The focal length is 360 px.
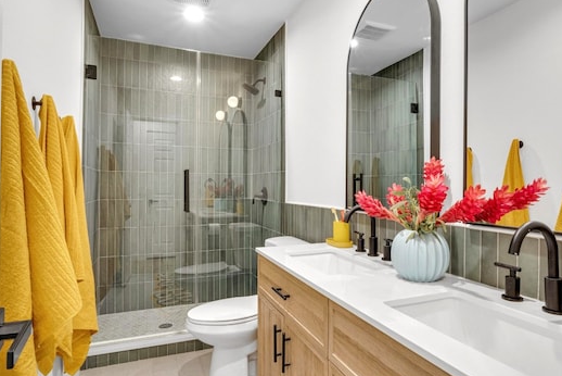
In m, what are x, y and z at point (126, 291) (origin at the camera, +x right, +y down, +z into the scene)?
(-1.24, 0.83, 2.93)

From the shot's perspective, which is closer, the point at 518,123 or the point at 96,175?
the point at 518,123

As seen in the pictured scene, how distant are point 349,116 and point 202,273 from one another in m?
1.87

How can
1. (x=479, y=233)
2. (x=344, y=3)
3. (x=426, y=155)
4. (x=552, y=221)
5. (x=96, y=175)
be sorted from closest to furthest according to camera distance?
(x=552, y=221), (x=479, y=233), (x=426, y=155), (x=344, y=3), (x=96, y=175)

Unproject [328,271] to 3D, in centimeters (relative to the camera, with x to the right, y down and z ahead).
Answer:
(22, 39, 167)

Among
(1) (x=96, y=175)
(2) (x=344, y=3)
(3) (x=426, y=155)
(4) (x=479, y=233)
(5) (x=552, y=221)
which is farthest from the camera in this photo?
(1) (x=96, y=175)

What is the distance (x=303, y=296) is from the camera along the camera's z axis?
134cm

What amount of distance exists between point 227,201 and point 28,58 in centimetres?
182

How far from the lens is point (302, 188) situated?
2.61m

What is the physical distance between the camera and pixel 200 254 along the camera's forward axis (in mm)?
3061

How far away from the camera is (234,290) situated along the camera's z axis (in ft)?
10.1

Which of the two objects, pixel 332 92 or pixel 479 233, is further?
pixel 332 92

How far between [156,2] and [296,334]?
2.54 meters

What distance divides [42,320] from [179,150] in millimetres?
2032

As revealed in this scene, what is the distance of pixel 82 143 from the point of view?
8.33ft

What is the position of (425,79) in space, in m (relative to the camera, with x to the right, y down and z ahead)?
(0.61, -0.45, 1.46)

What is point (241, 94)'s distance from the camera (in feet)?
10.1

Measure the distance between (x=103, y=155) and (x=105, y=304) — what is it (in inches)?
45.9

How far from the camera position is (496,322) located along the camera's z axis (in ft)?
3.17

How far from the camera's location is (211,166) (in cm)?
301

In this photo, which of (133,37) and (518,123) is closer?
(518,123)

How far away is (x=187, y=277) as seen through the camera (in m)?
3.03

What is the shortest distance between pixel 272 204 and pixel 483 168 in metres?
1.94
